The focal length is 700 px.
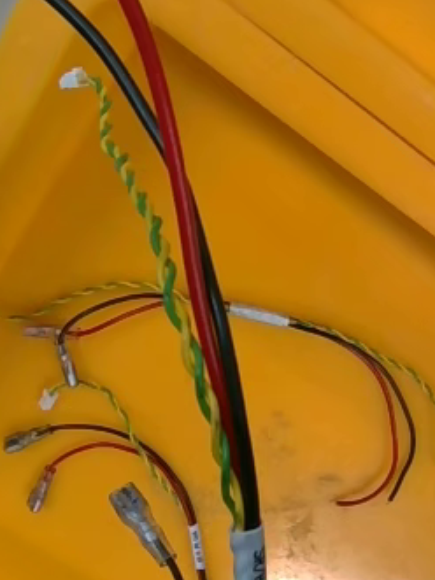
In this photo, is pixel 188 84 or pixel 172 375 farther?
pixel 172 375

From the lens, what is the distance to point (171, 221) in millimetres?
263

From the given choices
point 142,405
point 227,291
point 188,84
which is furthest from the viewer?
point 142,405

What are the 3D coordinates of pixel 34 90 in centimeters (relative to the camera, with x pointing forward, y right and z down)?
(18.7, -4.9, -5.3)

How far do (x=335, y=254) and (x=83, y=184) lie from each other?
9.8cm

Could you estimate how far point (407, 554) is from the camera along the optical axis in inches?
11.93

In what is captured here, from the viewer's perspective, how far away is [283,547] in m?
0.308

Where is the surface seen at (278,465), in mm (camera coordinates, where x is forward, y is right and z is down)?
(293, 26, 75)

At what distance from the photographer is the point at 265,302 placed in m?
0.269

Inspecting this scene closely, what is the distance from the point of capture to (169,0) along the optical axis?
17.6 cm

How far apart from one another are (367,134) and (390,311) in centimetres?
10.0

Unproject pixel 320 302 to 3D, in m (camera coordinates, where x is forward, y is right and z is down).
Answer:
(0.267, 0.040, 0.005)

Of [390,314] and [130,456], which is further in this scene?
[130,456]

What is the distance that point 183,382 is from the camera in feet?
0.934

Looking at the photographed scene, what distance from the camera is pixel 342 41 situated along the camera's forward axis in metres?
0.175

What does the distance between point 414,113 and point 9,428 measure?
21.4cm

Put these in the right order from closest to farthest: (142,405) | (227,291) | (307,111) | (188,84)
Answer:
(307,111), (188,84), (227,291), (142,405)

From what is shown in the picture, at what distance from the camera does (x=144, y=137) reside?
0.253m

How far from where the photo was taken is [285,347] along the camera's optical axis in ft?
0.901

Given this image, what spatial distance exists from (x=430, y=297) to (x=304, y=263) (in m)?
0.050

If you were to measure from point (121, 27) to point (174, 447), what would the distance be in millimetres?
174

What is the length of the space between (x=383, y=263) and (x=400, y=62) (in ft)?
0.319

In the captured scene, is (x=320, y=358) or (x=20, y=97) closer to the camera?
(x=20, y=97)
